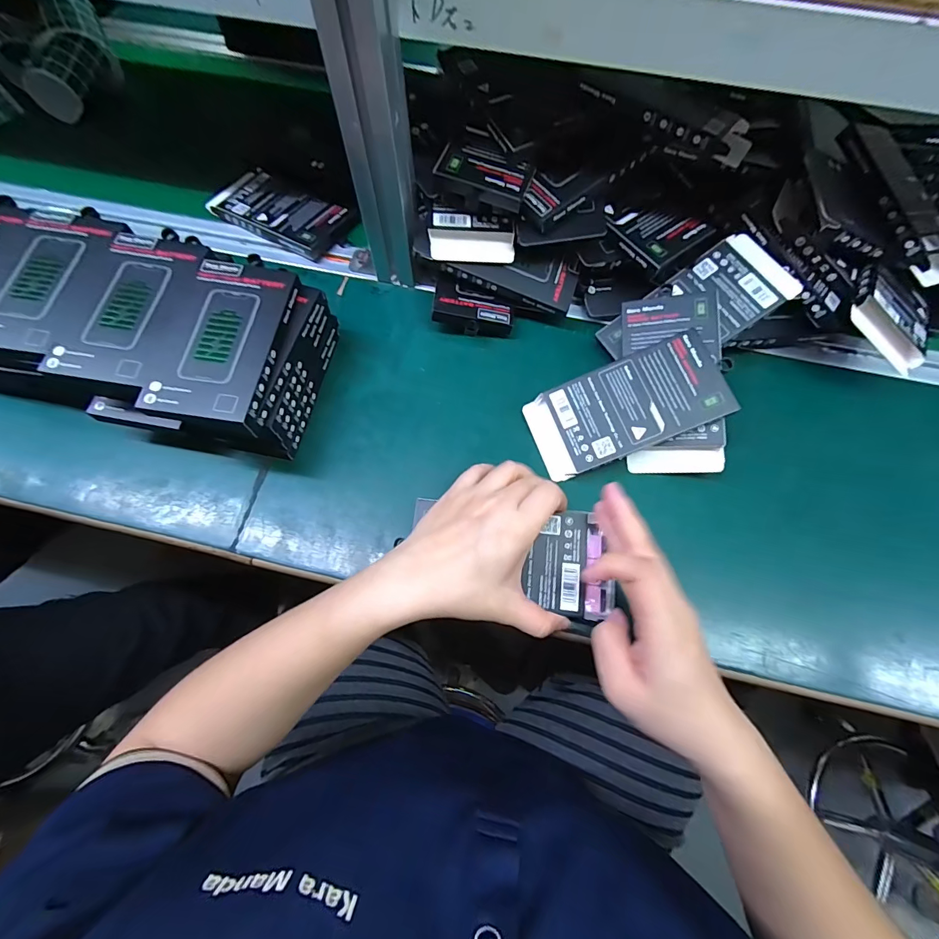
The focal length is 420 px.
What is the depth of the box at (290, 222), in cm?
45.8
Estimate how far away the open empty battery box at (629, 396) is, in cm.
34.9
